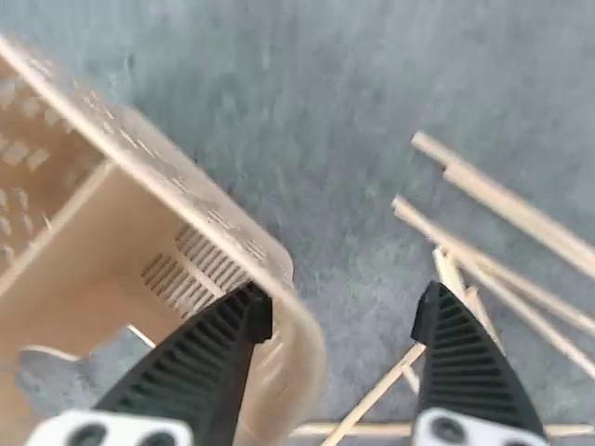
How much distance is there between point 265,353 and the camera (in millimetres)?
256

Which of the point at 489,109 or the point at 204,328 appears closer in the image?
the point at 204,328

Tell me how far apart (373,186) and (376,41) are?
90 millimetres

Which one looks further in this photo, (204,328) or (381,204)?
(381,204)

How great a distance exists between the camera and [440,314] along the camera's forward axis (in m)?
0.11

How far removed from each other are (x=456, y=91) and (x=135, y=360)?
10.20 inches

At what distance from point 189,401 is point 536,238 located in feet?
0.84

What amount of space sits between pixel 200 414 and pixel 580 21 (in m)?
0.32

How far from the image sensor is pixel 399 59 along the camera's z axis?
0.863 feet

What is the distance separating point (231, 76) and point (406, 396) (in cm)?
22.7

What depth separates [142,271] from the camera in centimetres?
25.1

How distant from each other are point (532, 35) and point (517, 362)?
20.6 cm

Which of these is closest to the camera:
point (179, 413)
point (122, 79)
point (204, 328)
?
point (179, 413)

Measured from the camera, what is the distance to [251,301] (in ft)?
0.39

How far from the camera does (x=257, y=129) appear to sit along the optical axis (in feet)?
0.86

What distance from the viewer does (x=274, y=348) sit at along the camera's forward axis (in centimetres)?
25.5

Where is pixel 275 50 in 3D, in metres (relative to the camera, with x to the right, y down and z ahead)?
(-0.011, -0.104, 0.261)

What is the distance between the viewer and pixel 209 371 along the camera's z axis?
0.296 ft

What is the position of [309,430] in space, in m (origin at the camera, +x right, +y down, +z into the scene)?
(0.010, 0.131, 0.262)

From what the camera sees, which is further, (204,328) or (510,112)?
(510,112)

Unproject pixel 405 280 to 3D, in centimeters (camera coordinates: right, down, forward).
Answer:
(7.0, 3.9, 26.5)

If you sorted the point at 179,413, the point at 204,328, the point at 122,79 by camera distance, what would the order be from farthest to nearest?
the point at 122,79
the point at 204,328
the point at 179,413

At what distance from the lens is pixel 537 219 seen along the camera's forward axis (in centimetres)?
26.7
